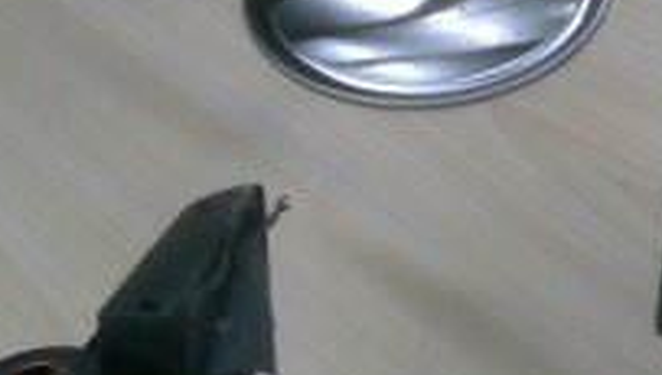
Q1. What's the distance from my viewpoint to point (340, 44)? In inches, please. Digits only.
A1. 10.4

Q2. What distance separates point (229, 128) from the camera? In inches, please. Digits only.
A2. 10.0

Q3. How far does point (66, 184) sit from point (657, 350)? In inches, please. Digits only.
A3. 7.7

Q4. Measure the straight-line distance from point (432, 278) to point (216, 24). In inches, please. Digits only.
A4. 5.6

